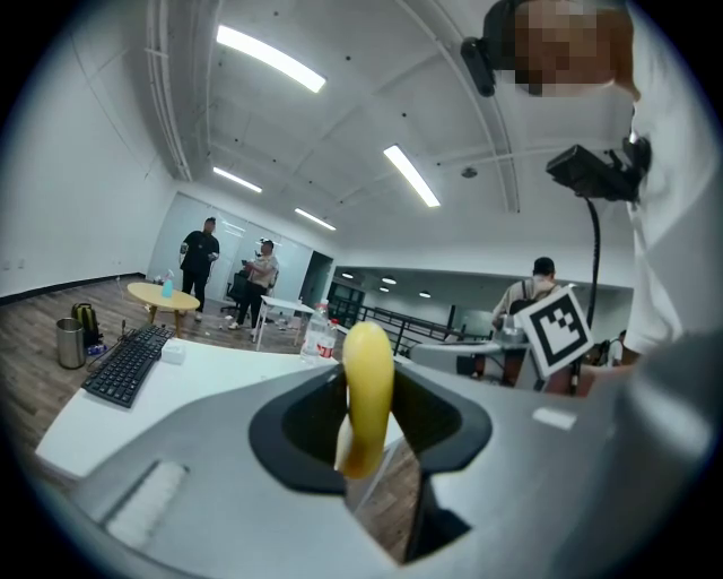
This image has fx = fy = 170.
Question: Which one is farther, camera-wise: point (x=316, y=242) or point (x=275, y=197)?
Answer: Point (x=316, y=242).

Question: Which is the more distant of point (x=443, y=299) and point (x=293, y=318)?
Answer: Point (x=443, y=299).

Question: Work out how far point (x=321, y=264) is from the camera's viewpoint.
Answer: 5.8 m.

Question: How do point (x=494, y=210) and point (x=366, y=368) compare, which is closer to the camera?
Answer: Point (x=366, y=368).

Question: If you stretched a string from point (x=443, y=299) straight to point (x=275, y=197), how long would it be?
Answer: 6.2 m.

